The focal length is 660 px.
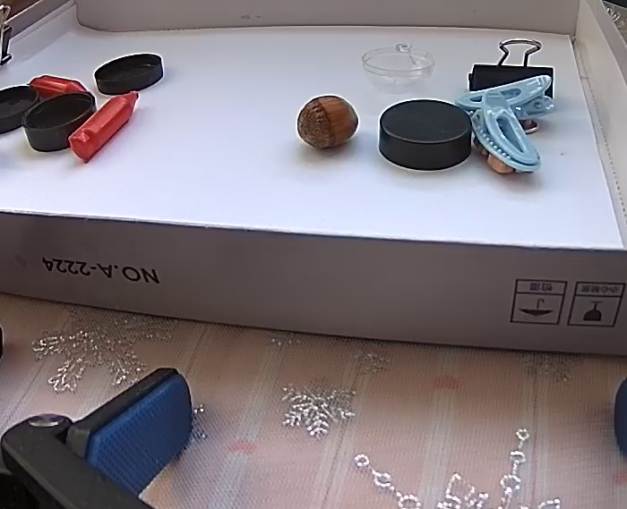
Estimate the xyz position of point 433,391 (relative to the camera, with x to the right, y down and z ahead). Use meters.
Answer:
(0.028, 0.033, 0.158)

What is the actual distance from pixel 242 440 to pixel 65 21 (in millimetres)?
312

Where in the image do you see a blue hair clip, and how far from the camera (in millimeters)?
[505,125], 229 millimeters

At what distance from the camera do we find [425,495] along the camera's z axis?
13.7 centimetres

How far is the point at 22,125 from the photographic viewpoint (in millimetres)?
265

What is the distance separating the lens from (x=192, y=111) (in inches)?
11.00

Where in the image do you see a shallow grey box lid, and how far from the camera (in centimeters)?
(325, 283), 16.0 centimeters

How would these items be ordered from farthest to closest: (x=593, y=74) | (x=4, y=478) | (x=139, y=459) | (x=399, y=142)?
(x=593, y=74)
(x=399, y=142)
(x=139, y=459)
(x=4, y=478)

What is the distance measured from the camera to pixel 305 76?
0.297 m

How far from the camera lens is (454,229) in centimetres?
20.4

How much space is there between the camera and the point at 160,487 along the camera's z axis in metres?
0.144

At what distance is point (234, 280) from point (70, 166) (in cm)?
12.4

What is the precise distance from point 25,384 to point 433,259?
0.114m

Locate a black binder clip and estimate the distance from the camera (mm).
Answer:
(510, 72), 254 mm

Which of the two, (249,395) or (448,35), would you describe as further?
(448,35)

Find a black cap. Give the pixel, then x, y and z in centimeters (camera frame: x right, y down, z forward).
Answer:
(425, 135), at (3.8, -4.1, 22.7)

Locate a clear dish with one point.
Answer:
(399, 64)

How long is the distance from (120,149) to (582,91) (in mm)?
196

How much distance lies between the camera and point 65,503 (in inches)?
2.85

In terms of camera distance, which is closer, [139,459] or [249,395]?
[139,459]

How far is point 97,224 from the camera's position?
0.543 ft

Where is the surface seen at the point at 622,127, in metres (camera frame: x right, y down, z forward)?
(0.107, -0.044, 0.213)
